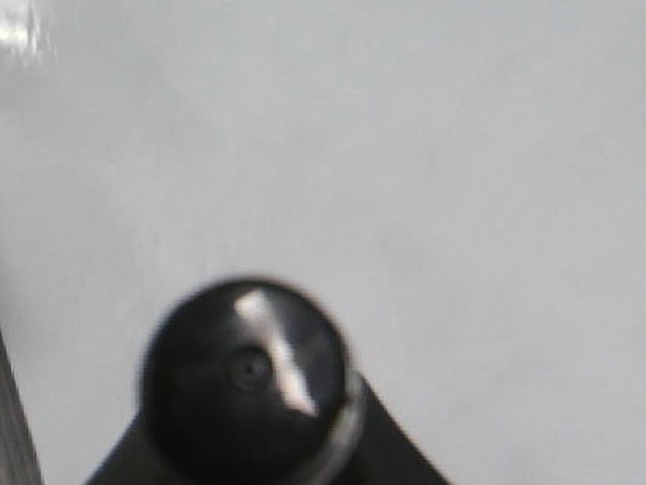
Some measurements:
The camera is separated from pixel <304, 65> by 37.9 centimetres.
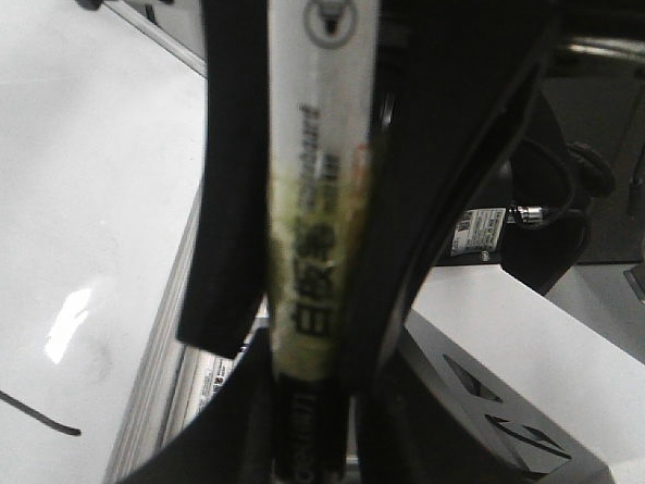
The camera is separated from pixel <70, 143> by 31.6 centimetres.
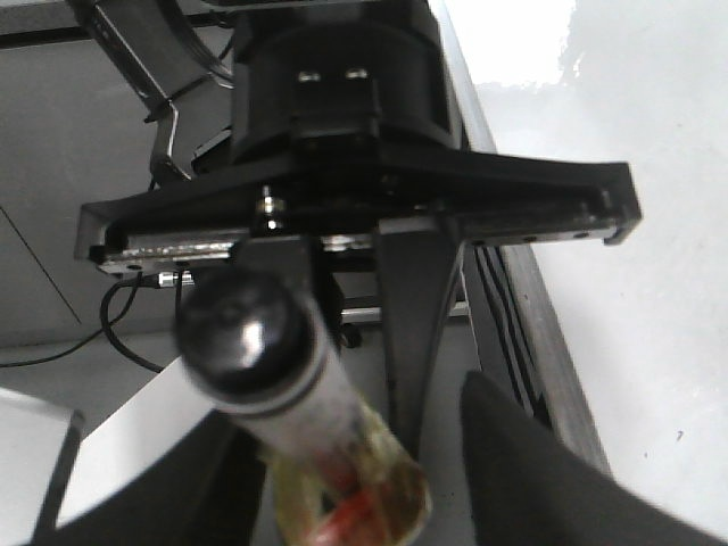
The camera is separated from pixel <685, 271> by 28.0 centimetres.
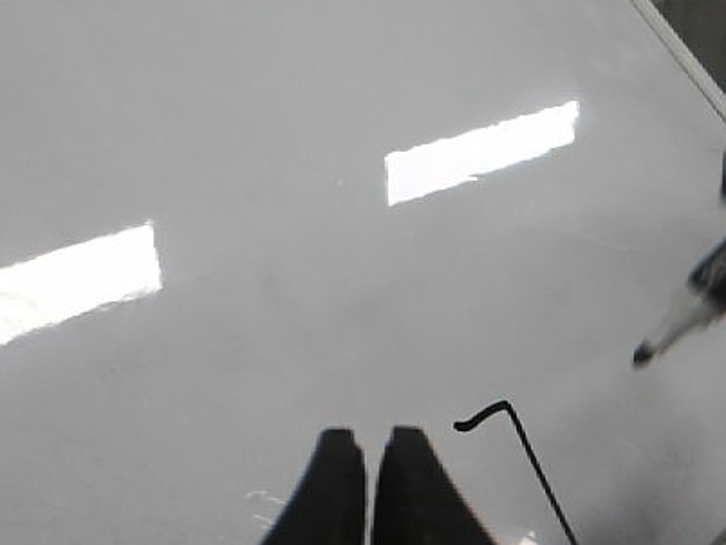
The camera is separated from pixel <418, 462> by 10.1 centimetres.
